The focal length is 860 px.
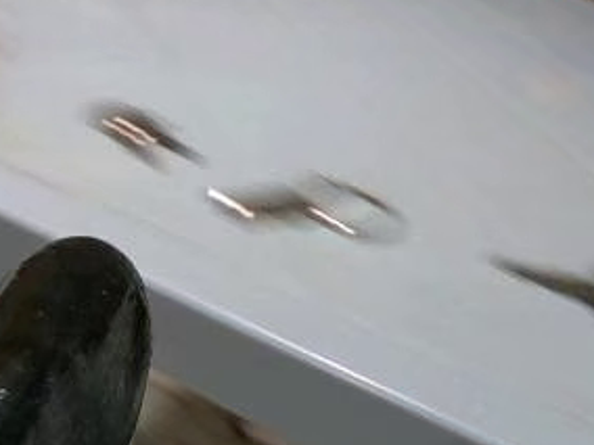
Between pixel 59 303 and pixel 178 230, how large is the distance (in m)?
0.282

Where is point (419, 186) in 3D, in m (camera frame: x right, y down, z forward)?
(0.063, -0.018, 0.440)

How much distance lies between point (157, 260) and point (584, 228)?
227 mm

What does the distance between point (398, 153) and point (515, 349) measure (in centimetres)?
16.6

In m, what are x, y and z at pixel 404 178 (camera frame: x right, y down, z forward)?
(0.057, -0.022, 0.446)

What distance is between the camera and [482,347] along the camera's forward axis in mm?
332

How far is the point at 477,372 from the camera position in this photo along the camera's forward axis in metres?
0.318

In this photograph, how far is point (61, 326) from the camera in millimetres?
80

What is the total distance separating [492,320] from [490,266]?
0.139 ft

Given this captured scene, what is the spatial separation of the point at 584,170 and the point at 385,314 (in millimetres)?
228

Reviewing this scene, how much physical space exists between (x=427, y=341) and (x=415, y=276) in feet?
0.147

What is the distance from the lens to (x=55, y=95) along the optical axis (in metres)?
0.455

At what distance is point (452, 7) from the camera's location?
0.842 meters

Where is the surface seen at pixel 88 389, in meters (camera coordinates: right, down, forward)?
(-0.019, 0.016, 0.080)

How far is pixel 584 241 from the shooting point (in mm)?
426

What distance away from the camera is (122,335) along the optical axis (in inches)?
3.59

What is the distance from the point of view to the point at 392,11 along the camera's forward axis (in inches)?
30.92

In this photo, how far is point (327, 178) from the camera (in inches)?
16.88
